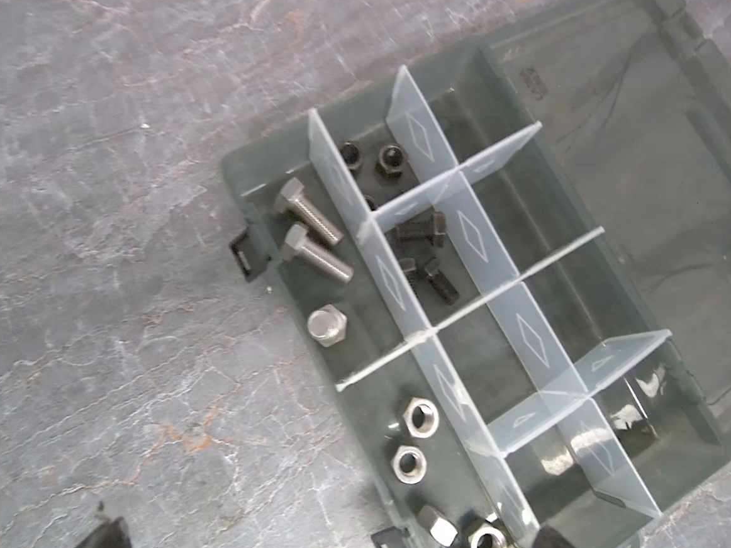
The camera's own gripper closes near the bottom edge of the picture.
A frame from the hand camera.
**how much to nudge the hand left or right for the silver nut at (x=421, y=415)**
6.5 cm to the right

**Is the dark threaded screw at (x=429, y=271) at a distance of less than 30 cm from the tips of the gripper fingers?**
Yes

**After a 30 cm push forward along its pointing axis, is the end effector still shy of the silver nut at (x=421, y=415)?**
No

